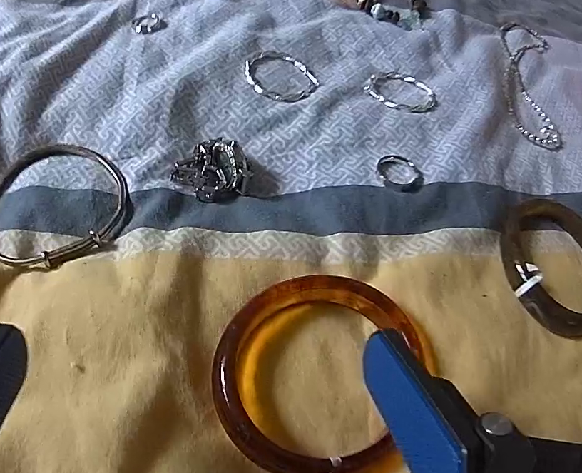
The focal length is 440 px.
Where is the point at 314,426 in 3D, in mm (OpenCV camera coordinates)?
(10, 64, 141)

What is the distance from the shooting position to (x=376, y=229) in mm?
189

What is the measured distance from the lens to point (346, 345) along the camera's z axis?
0.160m

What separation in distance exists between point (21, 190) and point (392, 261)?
167 millimetres

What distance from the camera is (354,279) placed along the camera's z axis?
0.168 meters

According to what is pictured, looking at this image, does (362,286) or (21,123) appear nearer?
(362,286)

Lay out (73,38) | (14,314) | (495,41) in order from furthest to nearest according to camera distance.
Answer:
(495,41)
(73,38)
(14,314)

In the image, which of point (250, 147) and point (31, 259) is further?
point (250, 147)

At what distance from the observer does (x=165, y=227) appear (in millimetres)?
174

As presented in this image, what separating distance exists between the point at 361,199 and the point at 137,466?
0.140 meters

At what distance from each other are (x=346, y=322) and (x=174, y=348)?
65 millimetres

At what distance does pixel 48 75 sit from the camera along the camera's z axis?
0.682 ft

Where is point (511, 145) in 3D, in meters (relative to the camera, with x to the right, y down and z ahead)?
(0.134, -0.050, 0.236)

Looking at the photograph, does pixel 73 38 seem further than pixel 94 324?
Yes

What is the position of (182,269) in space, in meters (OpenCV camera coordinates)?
(-0.041, 0.013, 0.163)

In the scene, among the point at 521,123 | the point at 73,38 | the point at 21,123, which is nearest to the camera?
the point at 21,123

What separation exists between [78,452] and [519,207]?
22.3 cm

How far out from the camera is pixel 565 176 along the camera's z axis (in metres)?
0.233

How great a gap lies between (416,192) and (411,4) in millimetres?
197

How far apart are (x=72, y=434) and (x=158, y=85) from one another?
0.569ft

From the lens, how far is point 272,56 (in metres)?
0.241

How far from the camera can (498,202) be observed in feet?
0.683

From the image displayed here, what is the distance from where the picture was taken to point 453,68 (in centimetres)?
26.8
